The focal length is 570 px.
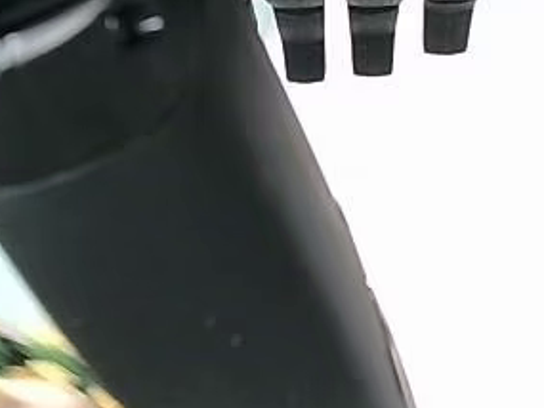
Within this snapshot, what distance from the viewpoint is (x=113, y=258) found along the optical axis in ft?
0.23

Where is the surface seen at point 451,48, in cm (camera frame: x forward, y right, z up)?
(14.9, 4.9, 4.2)

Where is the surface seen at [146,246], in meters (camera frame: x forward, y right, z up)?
(0.069, -0.015, -0.005)

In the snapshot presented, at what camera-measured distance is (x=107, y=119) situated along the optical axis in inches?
2.34

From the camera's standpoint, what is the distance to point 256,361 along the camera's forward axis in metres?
0.08

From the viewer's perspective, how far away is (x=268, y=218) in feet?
0.23

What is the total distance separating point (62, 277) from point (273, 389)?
0.109 feet

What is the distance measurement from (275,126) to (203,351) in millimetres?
32

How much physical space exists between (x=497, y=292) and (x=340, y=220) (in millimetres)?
672

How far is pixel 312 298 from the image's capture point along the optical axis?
78mm

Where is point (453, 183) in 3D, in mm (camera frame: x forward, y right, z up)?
(788, 252, 29)

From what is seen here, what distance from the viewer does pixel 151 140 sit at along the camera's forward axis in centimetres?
6.1

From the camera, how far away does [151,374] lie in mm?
82

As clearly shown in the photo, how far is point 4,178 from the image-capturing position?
6.3 centimetres

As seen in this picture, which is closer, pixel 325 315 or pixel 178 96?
pixel 178 96

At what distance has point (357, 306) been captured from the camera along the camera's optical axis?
85 millimetres

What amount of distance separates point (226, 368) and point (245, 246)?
20 millimetres

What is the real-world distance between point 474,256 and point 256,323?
70.5 centimetres

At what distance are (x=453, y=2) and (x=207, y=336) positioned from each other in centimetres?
10.1
